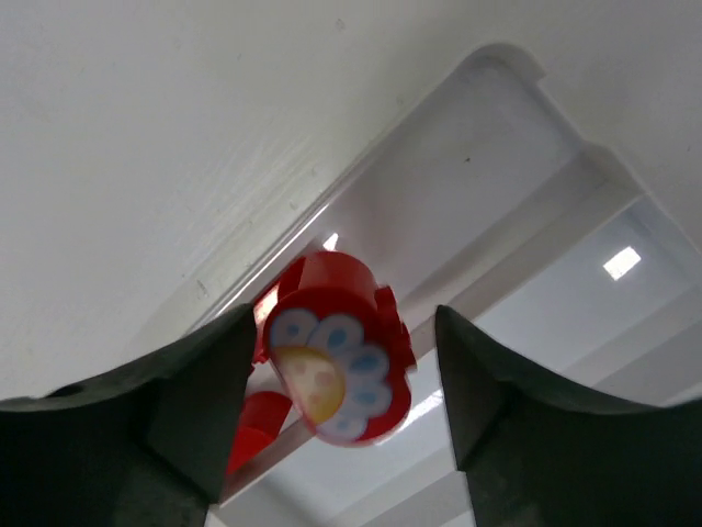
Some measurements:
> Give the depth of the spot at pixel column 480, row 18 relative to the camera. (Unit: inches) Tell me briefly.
It's roughly 6.8 inches from the lens.
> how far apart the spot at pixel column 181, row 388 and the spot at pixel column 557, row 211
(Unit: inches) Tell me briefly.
Just about 6.6 inches.
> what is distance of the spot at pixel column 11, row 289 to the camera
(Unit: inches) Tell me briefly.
It's 10.0 inches away.
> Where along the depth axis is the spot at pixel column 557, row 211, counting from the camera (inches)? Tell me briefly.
Depth: 7.5 inches.
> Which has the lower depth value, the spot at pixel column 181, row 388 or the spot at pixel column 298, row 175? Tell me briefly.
The spot at pixel column 181, row 388, by the look of it.
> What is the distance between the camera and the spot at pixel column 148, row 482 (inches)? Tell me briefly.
It's roughly 3.0 inches from the lens.
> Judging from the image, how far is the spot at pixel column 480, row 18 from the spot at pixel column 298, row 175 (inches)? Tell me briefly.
Roughly 4.0 inches.
